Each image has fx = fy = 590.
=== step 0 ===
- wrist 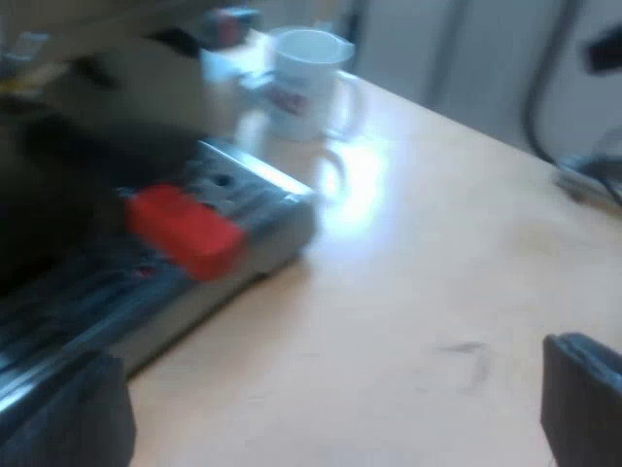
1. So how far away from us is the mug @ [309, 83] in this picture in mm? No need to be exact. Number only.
602
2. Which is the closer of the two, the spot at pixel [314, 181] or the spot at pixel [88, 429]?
spot at pixel [88, 429]
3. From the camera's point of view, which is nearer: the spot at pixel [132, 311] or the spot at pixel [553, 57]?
spot at pixel [132, 311]
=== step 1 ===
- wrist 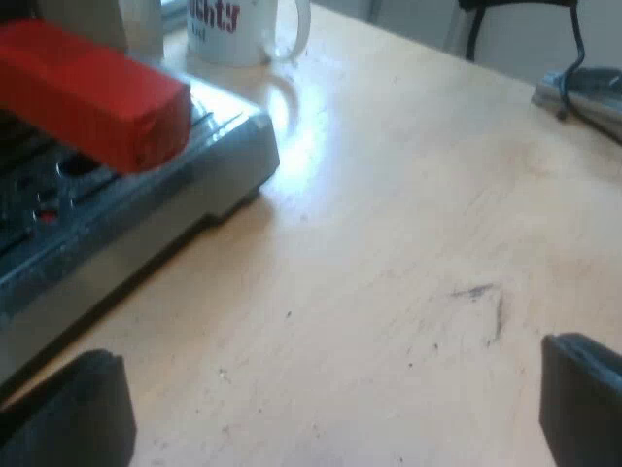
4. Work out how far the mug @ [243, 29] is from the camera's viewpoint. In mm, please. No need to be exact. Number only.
516
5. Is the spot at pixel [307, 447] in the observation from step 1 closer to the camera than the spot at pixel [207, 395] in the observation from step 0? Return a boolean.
true
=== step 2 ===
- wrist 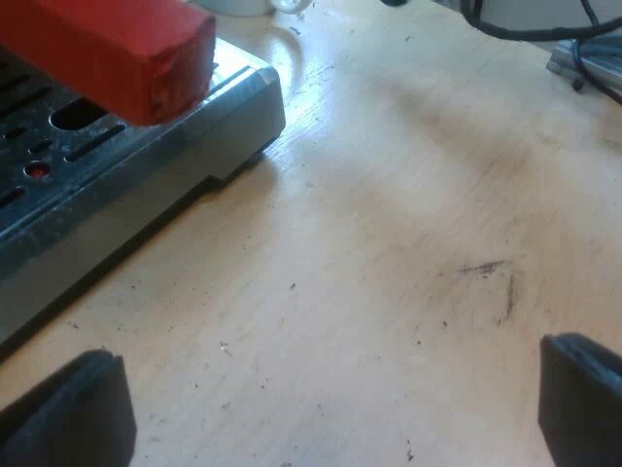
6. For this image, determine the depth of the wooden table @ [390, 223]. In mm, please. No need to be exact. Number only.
364
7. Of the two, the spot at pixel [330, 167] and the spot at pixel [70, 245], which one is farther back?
spot at pixel [330, 167]
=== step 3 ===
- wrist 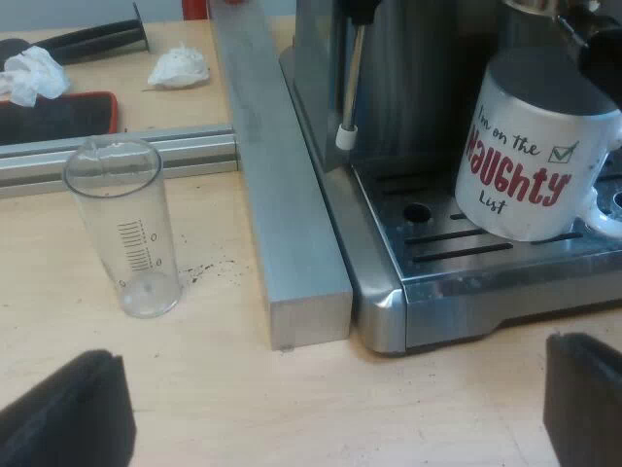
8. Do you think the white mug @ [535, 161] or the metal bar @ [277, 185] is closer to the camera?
white mug
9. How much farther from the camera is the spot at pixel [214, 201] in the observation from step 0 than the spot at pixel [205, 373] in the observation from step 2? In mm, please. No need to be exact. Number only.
184
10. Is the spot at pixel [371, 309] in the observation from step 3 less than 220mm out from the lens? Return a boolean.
false
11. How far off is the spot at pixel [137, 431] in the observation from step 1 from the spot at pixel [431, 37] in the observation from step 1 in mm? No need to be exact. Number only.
1102
